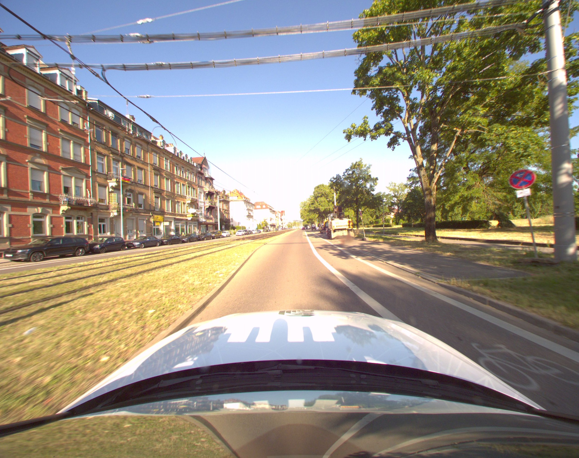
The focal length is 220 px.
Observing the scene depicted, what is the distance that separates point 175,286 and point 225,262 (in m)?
3.71

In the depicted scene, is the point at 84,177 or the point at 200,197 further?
the point at 200,197

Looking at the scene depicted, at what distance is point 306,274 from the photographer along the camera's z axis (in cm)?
720

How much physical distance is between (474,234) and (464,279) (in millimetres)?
14206

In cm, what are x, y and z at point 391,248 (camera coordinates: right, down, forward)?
(628, 129, 1391)

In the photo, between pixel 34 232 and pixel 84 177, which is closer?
pixel 34 232

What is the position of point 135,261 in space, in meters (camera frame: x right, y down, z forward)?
(-7.99, 1.68, 10.94)

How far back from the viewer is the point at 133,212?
2850 cm

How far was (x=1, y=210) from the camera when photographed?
55.0ft

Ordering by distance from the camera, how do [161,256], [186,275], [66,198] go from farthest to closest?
1. [66,198]
2. [161,256]
3. [186,275]

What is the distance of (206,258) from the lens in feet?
34.9

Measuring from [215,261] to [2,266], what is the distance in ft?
49.8

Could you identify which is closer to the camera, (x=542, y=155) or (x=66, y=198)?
(x=542, y=155)

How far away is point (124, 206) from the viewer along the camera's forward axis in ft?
93.2

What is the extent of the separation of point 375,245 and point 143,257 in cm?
1557

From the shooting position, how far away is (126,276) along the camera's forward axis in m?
7.08

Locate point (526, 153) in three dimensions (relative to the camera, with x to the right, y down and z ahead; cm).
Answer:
(1043, -326, 971)

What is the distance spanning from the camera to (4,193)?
55.7 feet

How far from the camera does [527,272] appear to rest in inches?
235

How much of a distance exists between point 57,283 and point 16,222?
1897 cm

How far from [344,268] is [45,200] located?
27.3m

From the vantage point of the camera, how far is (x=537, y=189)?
58.9 ft

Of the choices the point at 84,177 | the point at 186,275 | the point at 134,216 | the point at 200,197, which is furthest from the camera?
the point at 200,197
